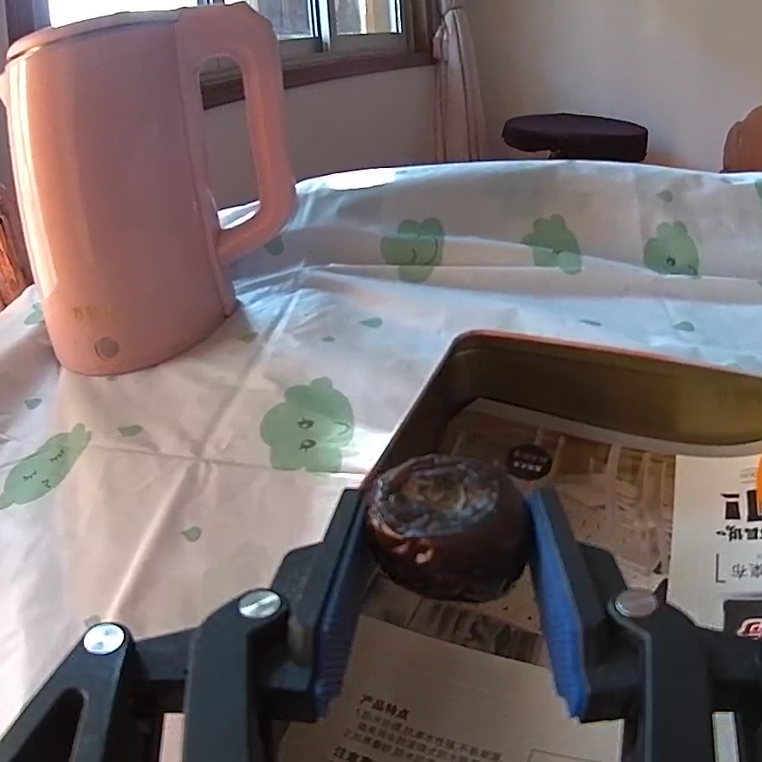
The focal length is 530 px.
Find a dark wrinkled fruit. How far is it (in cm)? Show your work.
Pixel: (446, 522)
Endpoints: (367, 521), (530, 534)
Apparent size = √((530 − 367)² + (534 − 521)²) = 164 px
Real size ≈ 3.3 cm
Distance from the camera = focal length × real size / apparent size = 530 × 3.3 / 164 = 10.7 cm
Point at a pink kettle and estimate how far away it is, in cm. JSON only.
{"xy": [105, 100], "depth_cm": 21.5}
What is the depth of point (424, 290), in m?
0.33
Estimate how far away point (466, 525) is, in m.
0.10
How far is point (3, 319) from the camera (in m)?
0.30
